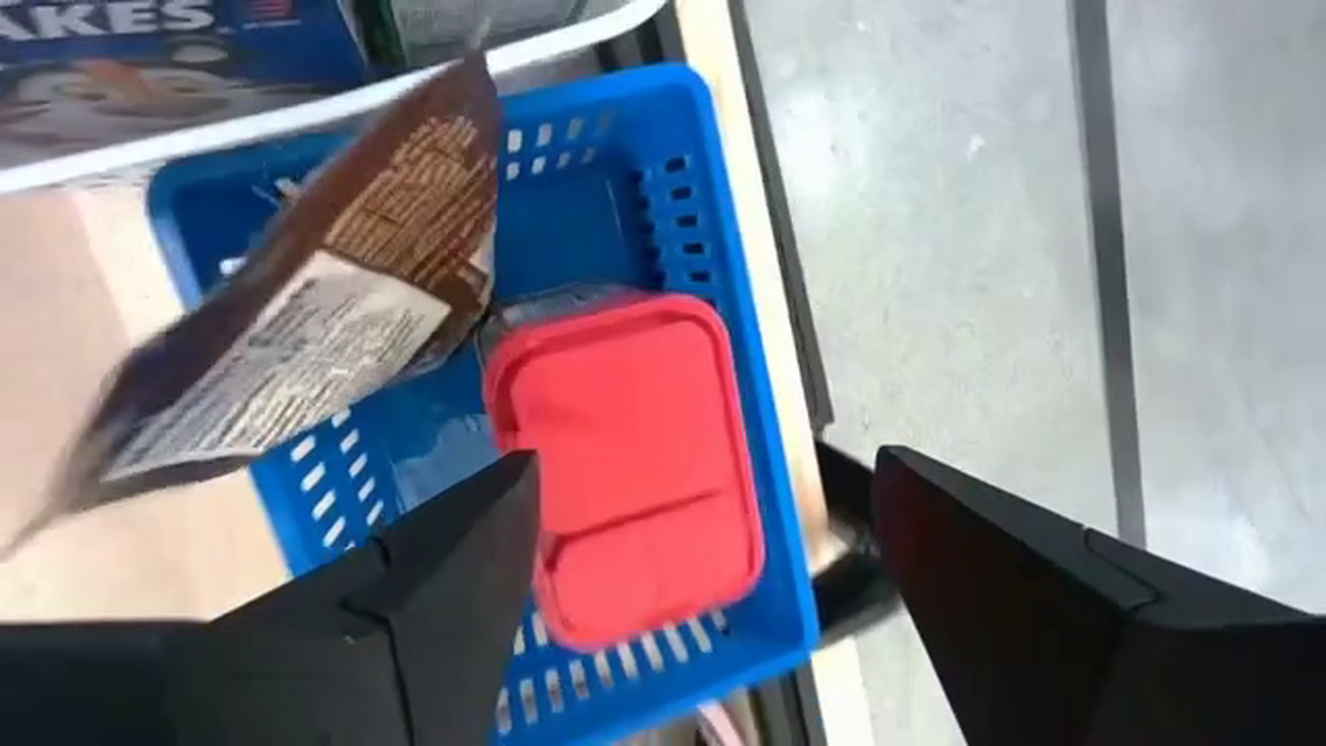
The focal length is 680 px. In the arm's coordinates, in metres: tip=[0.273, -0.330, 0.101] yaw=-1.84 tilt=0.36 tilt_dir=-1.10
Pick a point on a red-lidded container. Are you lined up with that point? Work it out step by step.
Red-lidded container: pixel (610, 376)
Where the gripper would land: (684, 450)
Gap right in the picture: about -0.014 m
Gap up in the picture: about 0.015 m
Picture right, in the arm's axes = (cos(yaw), sin(yaw)) = (cos(-1.84), sin(-1.84)) = (-0.266, -0.964)
Picture up, in the arm's axes = (-sin(yaw), cos(yaw)) = (0.964, -0.266)
Move = gap right * picture right + gap up * picture up = -0.014 * (-0.266, -0.964) + 0.015 * (0.964, -0.266) = (0.018, 0.010) m
Goal = tip + move = (0.273, -0.330) + (0.018, 0.010) = (0.291, -0.320) m
Length of the move = sqrt(0.018^2 + 0.010^2) = 0.021 m
Lined up (within 0.02 m)? 0.021 >= 0.02, so no
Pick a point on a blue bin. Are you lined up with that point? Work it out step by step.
Blue bin: pixel (614, 199)
Where the gripper would land: (684, 450)
Gap right in the picture: about 0.002 m
Gap up in the picture: about 0.057 m
Picture right, in the arm's axes = (cos(yaw), sin(yaw)) = (cos(-1.84), sin(-1.84)) = (-0.266, -0.964)
Picture up, in the arm's axes = (-sin(yaw), cos(yaw)) = (0.964, -0.266)
Move = gap right * picture right + gap up * picture up = 0.002 * (-0.266, -0.964) + 0.057 * (0.964, -0.266) = (0.054, -0.017) m
Goal = tip + move = (0.273, -0.330) + (0.054, -0.017) = (0.327, -0.347) m
Length of the move = sqrt(0.054^2 + (-0.017)^2) = 0.057 m
Lined up (within 0.02 m)? 0.057 >= 0.02, so no
